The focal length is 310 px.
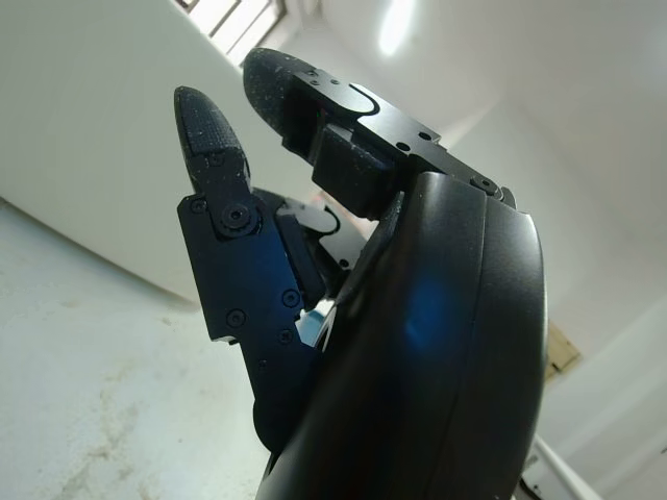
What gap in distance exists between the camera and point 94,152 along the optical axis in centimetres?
19.5

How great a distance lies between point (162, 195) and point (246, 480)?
18.7 cm

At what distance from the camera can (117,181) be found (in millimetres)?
206

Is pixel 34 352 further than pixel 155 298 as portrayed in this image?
No

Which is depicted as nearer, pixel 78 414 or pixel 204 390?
pixel 78 414

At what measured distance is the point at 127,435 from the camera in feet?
0.488

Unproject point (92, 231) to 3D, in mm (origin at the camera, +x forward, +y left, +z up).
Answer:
(212, 158, 10)

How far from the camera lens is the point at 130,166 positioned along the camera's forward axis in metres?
0.204

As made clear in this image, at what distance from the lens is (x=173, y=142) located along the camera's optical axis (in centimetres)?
20.6

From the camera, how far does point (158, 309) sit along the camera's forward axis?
226 mm

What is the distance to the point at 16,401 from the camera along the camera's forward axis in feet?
0.408

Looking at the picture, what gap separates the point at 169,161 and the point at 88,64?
66 mm

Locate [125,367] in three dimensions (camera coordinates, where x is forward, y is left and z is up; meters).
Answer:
(0.174, 0.111, -0.068)

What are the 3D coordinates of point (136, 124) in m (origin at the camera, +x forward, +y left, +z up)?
(0.195, 0.117, 0.076)

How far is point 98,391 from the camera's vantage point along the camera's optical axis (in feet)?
0.504

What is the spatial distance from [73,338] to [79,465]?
6.4 cm

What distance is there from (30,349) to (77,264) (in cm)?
7.2

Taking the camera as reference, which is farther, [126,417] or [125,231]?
[125,231]

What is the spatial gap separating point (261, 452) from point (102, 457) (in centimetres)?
9.5

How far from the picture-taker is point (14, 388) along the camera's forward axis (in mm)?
127

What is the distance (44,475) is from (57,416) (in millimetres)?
25
